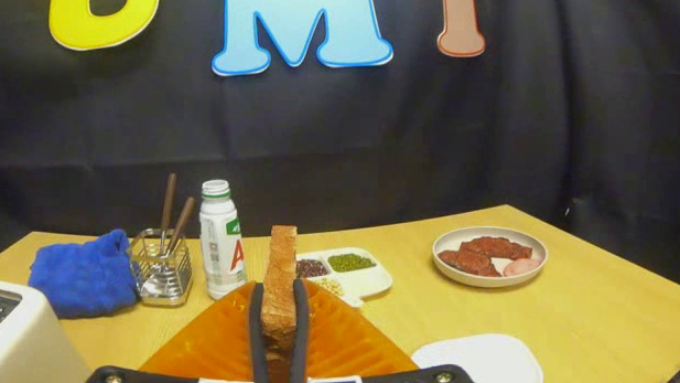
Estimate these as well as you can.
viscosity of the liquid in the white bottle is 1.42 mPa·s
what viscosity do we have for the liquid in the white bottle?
1.42 mPa·s
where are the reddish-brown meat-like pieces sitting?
They're in the round white dish on the right side of the table.
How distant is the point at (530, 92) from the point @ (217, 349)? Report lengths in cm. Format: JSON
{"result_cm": 90.8}
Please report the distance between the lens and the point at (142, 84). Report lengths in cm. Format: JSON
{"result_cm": 58.3}
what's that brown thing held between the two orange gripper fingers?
It looks like a slice of bread or toast.
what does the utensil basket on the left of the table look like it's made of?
It looks like it's made of metal wire.
